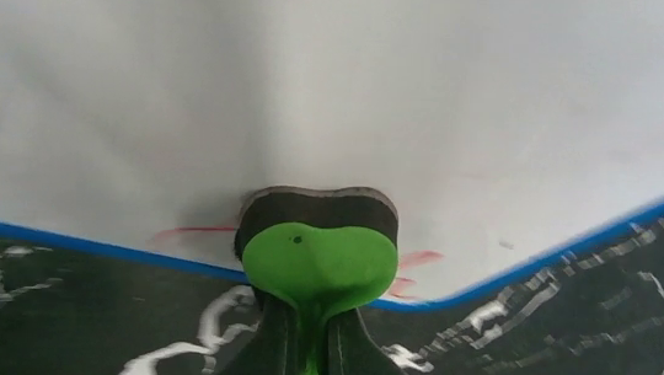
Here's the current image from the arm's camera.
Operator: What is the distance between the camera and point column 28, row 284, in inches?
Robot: Approx. 6.3 in.
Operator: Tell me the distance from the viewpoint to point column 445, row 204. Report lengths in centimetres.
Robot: Approx. 15.6 cm.
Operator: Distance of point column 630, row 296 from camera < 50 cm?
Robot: Yep.
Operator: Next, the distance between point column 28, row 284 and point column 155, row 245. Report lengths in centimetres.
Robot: Approx. 4.2 cm.
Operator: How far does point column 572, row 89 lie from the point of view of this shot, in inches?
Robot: Approx. 5.7 in.
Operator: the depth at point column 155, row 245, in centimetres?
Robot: Approx. 16.0 cm.
